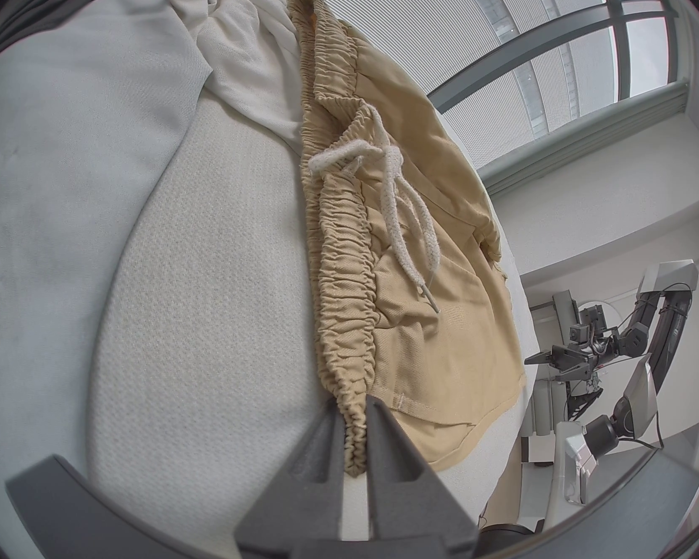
Prompt: Which is farther from the spot the photo was taken from, the spot at pixel (198, 111) or the spot at pixel (446, 402)? Reply in plain English.
Response: I think the spot at pixel (446, 402).

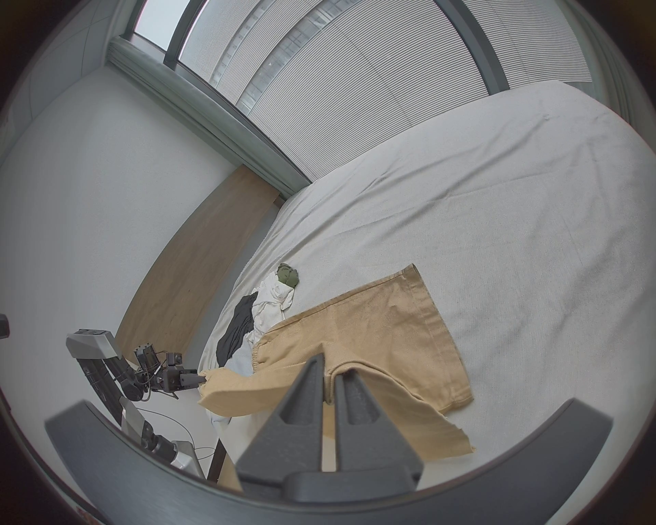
Prompt: Which is farther from the spot the photo was taken from, the spot at pixel (303, 137) or the spot at pixel (368, 344)? Reply in plain English.
Response: I think the spot at pixel (303, 137).

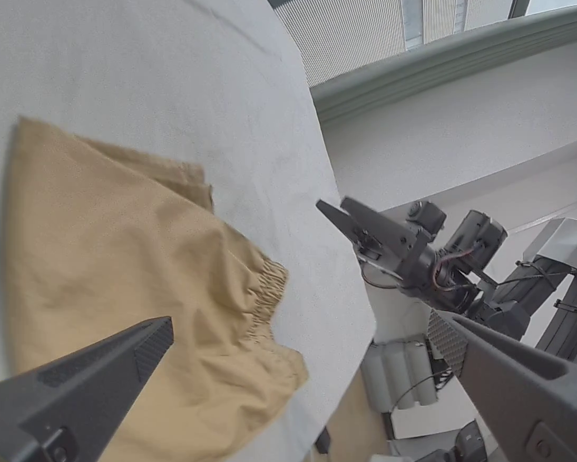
Prompt: Which is farther from the spot the photo was taken from, the spot at pixel (140, 149) or the spot at pixel (300, 26)? Reply in plain English.
Response: I think the spot at pixel (300, 26).

